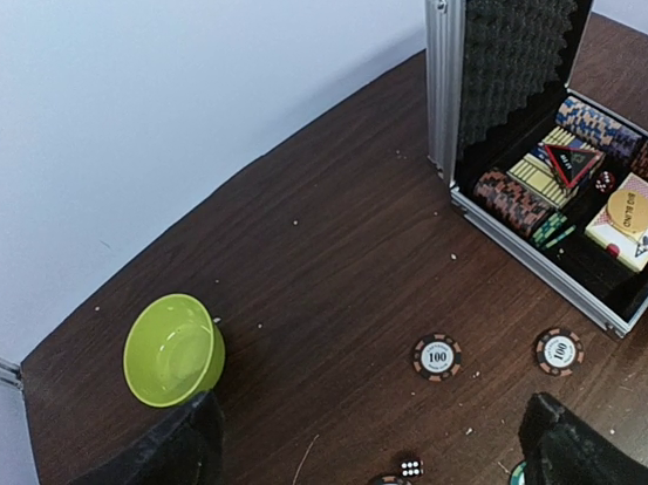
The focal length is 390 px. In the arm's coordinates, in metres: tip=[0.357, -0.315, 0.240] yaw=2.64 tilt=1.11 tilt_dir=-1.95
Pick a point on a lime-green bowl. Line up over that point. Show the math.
Lime-green bowl: pixel (174, 353)
Going straight down, the gripper lands at: (440, 457)
Error right in the picture ≈ -0.264 m
Error up in the picture ≈ 0.094 m
Picture right, in the arm's axes = (cos(yaw), sin(yaw)) = (cos(2.64), sin(2.64)) = (-0.877, 0.481)
Picture up, in the arm's axes = (-sin(yaw), cos(yaw)) = (-0.481, -0.877)
Move = error right · picture right + error up · picture up = -0.264 · (-0.877, 0.481) + 0.094 · (-0.481, -0.877) = (0.186, -0.209) m
Goal = tip + move = (0.357, -0.315) + (0.186, -0.209) = (0.543, -0.524) m
Length of the move = √(0.186² + (-0.209)²) = 0.280 m
Lined up already (within 0.02 m)? 0.280 ≥ 0.02, so no
